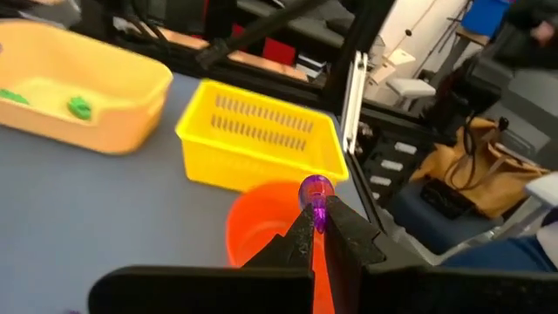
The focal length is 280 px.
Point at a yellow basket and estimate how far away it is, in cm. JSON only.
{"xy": [258, 140], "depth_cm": 33.9}
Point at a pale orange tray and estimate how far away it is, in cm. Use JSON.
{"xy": [61, 65], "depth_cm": 29.2}
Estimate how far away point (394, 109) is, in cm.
54.9
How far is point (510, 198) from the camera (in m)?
0.948
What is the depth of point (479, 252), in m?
0.510
